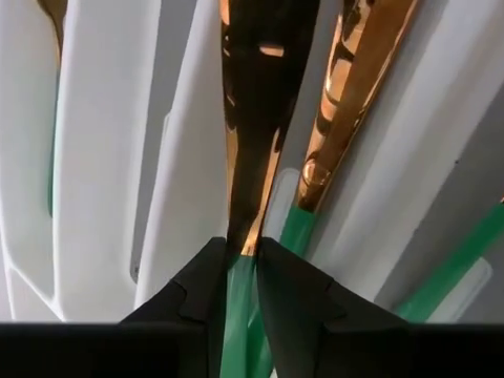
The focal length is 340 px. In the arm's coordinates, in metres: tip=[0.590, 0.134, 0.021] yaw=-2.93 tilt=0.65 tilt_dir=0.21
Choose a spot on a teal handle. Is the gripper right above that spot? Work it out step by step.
Teal handle: at (416, 310)
Going straight down, the gripper lands at: (248, 251)
Error right in the image ≈ 0.048 m
Error up in the image ≈ -0.009 m
Image right, in the arm's axes = (cos(yaw), sin(yaw)) = (cos(-2.93), sin(-2.93)) = (-0.978, -0.210)
Image up, in the arm's axes = (-sin(yaw), cos(yaw)) = (0.210, -0.978)
Move = error right * image right + error up * image up = 0.048 * (-0.978, -0.210) + (-0.009) * (0.210, -0.978) = (-0.049, -0.001) m
New position = tip + move = (0.590, 0.134) + (-0.049, -0.001) = (0.541, 0.133) m
Length of the move = sqrt((-0.049)^2 + (-0.001)^2) = 0.049 m
Lined up (within 0.02 m)? 0.049 >= 0.02, so no
